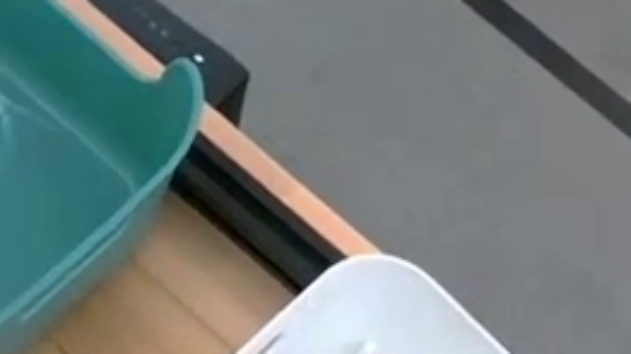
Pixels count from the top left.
### From the camera, how far is the point at (540, 148) in meters? Return JSON.
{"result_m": 1.46}

### How far is the point at (415, 128) located from the point at (220, 186) in meters? Return JSON.
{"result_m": 1.12}

### Judging by depth only, is the point at (220, 186) nearer to the viewer than the point at (408, 333)? Return JSON.
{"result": false}

### What's the spatial distance between the point at (249, 232) and the point at (511, 201) in meters? Return JSON.
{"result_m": 1.14}

### Please report the distance between the lens and the point at (249, 232). Give it in meters. Return JSON.
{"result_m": 0.31}

### The point at (408, 333) to the point at (627, 347), how far in meters? Return JSON.
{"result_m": 1.19}

### Please report the distance between the lens and the point at (415, 128). Give it in meters. Return JSON.
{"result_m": 1.42}

